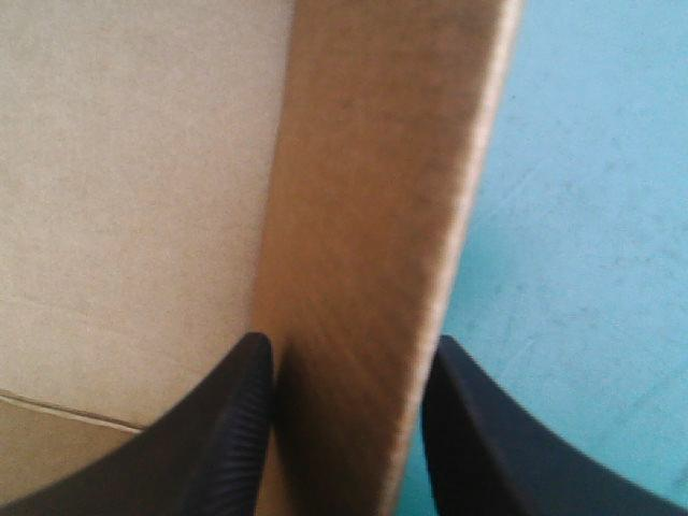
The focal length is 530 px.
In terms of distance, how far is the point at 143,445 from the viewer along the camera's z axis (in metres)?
0.075

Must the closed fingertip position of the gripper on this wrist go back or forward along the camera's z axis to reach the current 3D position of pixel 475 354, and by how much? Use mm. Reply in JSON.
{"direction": "forward", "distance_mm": 56}

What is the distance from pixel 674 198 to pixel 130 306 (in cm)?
18.0

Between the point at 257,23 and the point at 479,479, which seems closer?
the point at 479,479

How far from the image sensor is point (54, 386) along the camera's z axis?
0.192m

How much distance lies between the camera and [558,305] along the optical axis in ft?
0.568

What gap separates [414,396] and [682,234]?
0.410 ft

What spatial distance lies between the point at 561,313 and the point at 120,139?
0.155m

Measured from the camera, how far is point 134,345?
0.187 m

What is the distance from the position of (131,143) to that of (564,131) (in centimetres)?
13.8

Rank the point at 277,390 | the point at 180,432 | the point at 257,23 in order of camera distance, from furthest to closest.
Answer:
1. the point at 257,23
2. the point at 277,390
3. the point at 180,432

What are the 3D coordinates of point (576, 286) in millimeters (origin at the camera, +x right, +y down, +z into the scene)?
(75, 17, 172)

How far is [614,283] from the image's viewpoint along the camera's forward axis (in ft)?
0.559

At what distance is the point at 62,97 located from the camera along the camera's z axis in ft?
0.572

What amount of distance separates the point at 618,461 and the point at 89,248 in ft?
0.633

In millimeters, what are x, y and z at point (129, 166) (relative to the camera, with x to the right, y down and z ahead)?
(-70, -22, 177)

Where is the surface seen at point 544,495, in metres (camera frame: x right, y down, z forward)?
(0.024, 0.031, 0.064)

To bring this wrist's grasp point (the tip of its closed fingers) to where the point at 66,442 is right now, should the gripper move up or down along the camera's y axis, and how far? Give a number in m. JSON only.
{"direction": "down", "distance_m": 0.044}

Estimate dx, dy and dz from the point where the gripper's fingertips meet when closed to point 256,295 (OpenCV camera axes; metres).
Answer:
(-0.030, -0.012, 0.054)

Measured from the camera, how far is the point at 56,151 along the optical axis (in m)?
0.178

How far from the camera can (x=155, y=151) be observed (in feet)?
0.574

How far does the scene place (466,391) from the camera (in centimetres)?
9.3

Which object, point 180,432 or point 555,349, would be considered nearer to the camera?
point 180,432

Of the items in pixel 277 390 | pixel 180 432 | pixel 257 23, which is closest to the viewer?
pixel 180 432

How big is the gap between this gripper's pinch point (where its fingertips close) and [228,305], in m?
0.073

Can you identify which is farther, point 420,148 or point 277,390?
point 277,390
